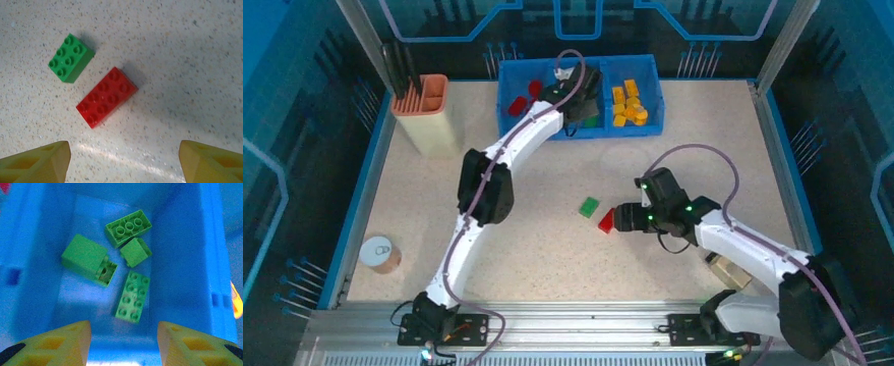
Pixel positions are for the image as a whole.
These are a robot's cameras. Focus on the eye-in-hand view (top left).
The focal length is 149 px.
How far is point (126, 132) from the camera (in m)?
0.165
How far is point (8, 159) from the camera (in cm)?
6.8
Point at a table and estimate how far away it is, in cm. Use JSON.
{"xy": [190, 57], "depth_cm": 14.4}
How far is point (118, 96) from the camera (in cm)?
14.8
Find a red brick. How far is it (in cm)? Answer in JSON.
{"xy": [107, 97], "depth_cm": 15.0}
